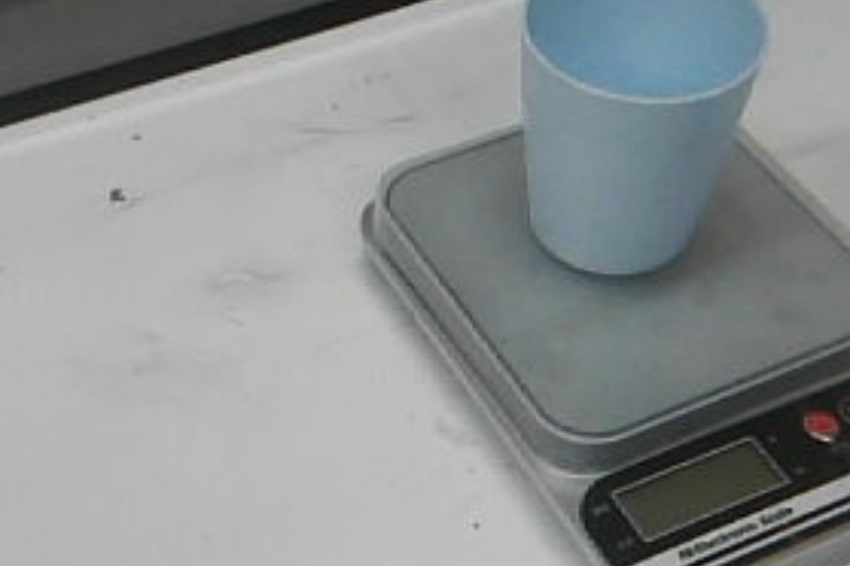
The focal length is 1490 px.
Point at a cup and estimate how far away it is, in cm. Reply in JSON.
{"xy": [644, 41], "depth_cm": 48.9}
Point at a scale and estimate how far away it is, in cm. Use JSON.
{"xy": [732, 421], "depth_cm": 48.1}
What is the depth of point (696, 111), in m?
0.436
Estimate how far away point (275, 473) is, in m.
0.495
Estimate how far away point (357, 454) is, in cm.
50.1
